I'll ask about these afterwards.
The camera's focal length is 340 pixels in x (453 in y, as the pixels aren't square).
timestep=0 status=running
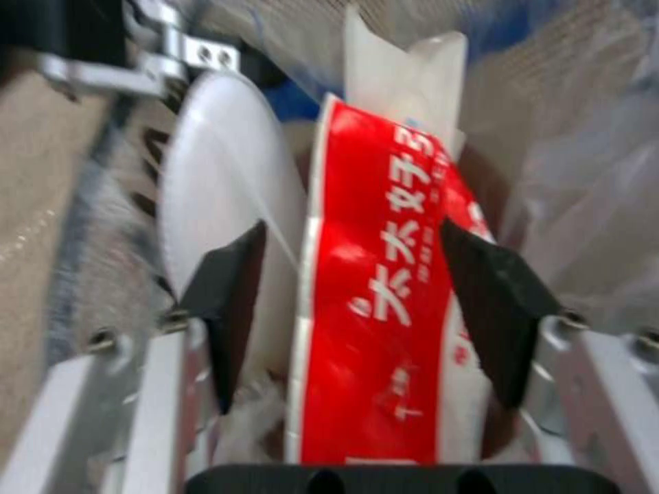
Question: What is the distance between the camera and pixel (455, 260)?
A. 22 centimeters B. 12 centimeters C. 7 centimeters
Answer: B

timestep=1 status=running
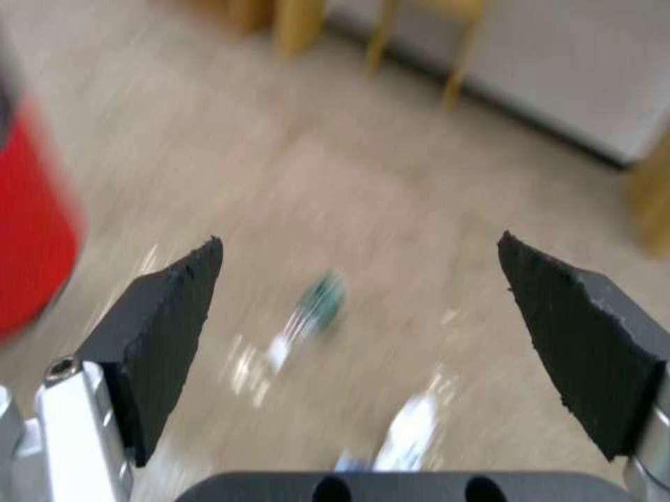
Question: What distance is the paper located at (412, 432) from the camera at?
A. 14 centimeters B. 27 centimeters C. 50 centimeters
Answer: C

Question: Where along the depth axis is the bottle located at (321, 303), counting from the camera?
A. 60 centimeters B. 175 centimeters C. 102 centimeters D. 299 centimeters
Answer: A

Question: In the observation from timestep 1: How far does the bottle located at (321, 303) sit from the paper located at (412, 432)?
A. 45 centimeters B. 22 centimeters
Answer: B

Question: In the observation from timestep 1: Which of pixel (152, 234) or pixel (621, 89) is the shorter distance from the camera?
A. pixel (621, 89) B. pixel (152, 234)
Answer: B

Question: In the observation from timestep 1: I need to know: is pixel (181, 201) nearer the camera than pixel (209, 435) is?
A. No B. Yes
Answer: A

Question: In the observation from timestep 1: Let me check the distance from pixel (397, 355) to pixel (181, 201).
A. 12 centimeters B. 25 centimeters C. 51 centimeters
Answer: C

